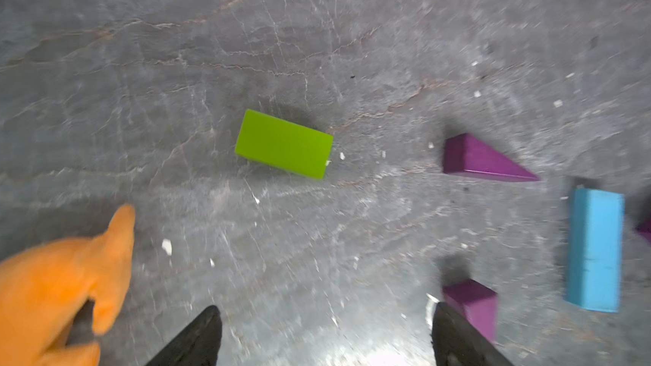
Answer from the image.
Input: Tell me the distance from the viewpoint to the green brick @ (x=283, y=149).
[a] 67.6 in [b] 14.1 in [c] 30.9 in [d] 6.5 in
Output: d
Input: Let me know the length of the green brick @ (x=283, y=149).
[a] 2.3 in [b] 3.3 in
Output: a
Input: Q: distance between the green brick @ (x=283, y=149) and the purple wedge @ (x=473, y=306)?
[a] 1.6 in [b] 6.2 in [c] 3.2 in
Output: b
